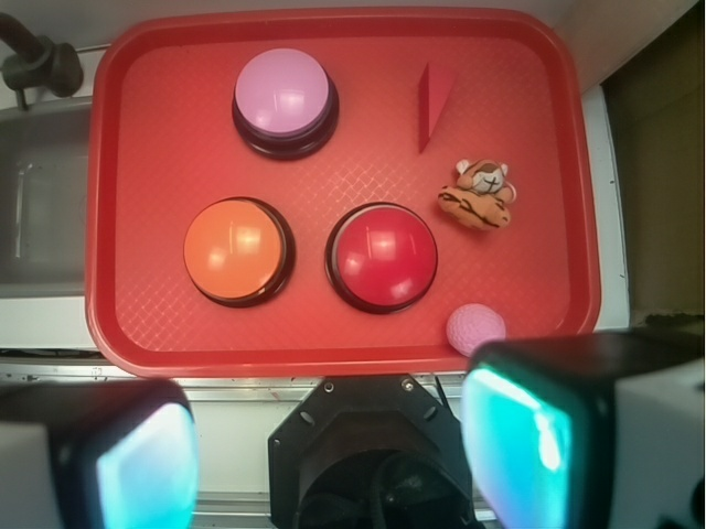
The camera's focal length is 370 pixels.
the pink button at (284, 96) camera range: 27.4 cm
the orange button at (236, 249) camera depth: 26.2 cm
the tiger toy at (475, 194) depth from viewpoint: 27.2 cm
the red button at (382, 256) camera range: 26.4 cm
distance camera to the pink ball at (475, 326): 27.2 cm
depth of the thin wedge at (432, 101): 27.4 cm
